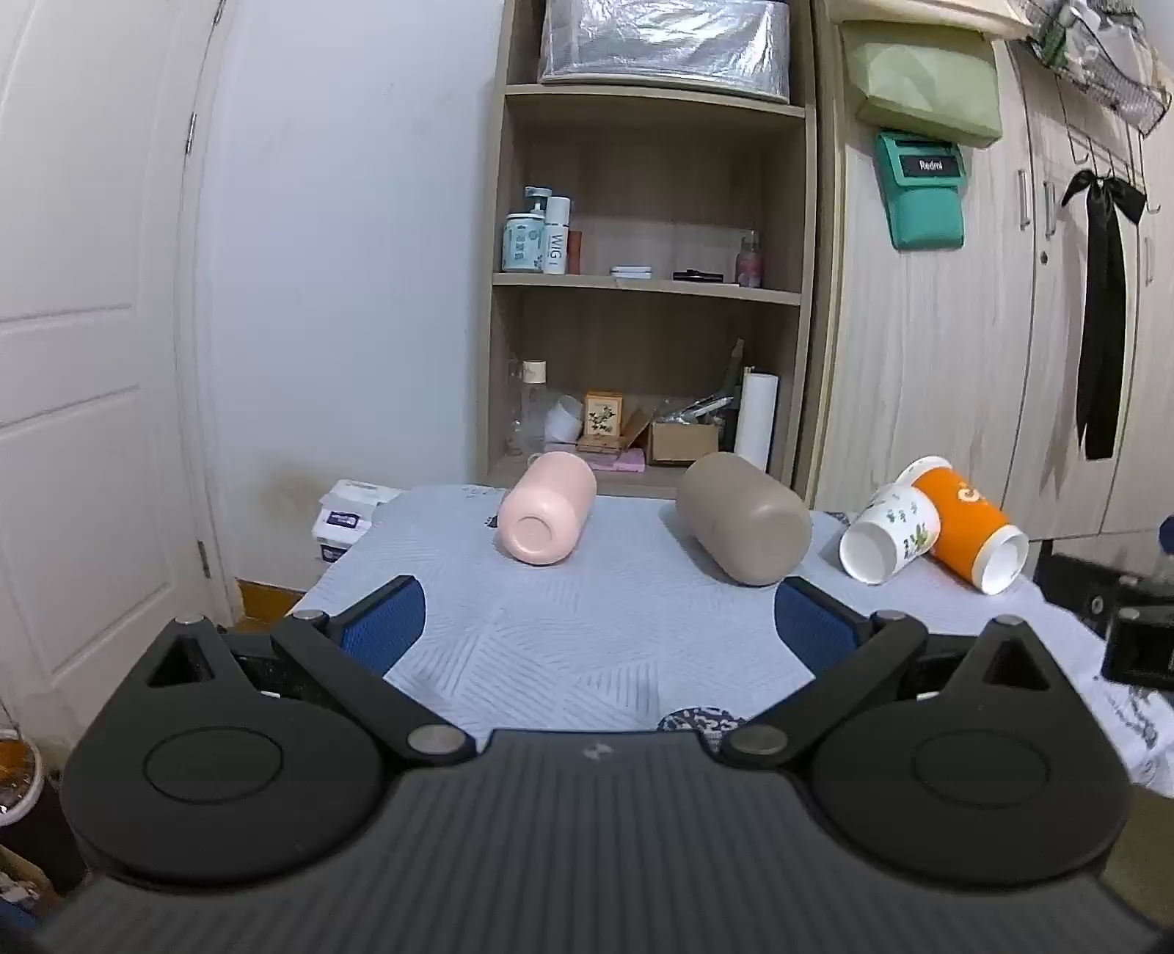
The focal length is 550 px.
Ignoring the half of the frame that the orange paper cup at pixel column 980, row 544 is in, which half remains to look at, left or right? left
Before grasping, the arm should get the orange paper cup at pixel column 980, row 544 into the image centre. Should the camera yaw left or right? right
